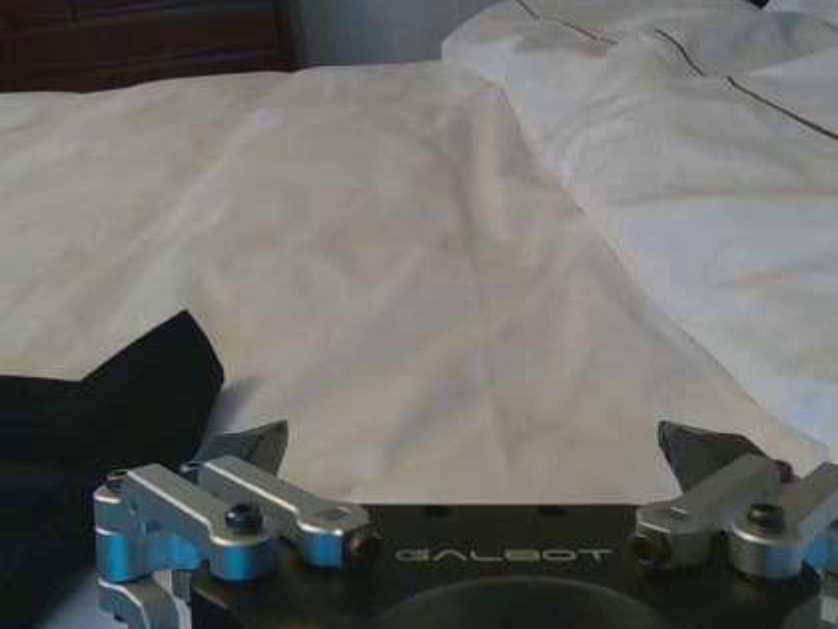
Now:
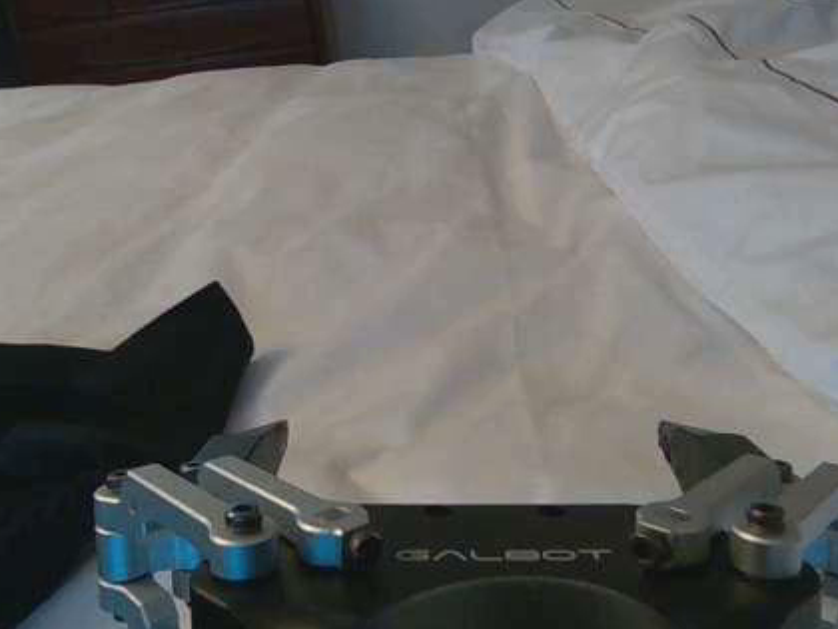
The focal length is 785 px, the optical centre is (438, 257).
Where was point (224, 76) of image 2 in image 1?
[191, 84]
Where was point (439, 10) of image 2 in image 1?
[408, 13]
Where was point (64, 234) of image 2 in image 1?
[28, 255]
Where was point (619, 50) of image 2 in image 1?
[588, 64]
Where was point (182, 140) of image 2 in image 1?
[148, 153]
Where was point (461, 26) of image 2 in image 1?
[429, 27]
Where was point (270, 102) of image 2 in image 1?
[238, 113]
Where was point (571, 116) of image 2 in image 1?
[541, 130]
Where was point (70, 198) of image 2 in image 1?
[34, 216]
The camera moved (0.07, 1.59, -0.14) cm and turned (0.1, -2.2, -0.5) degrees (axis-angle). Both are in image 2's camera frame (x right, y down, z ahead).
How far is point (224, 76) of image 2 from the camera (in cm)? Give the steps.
Same point in image 1: (191, 84)
Lens distortion: small
With the camera's turn undone = (191, 84) rotated by (-0.1, 2.2, 0.5) degrees = (225, 85)
Disparity in y = 85 − 76 = 9 px, too small to triangulate
Depth ≈ 136.4 cm
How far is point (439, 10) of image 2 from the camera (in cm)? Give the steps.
Same point in image 1: (408, 13)
Lens distortion: small
With the camera's turn undone = (408, 13) rotated by (-0.1, 2.2, 0.5) degrees = (440, 15)
Disparity in y = 15 − 10 = 5 px, too small to triangulate
Depth ≈ 334.2 cm
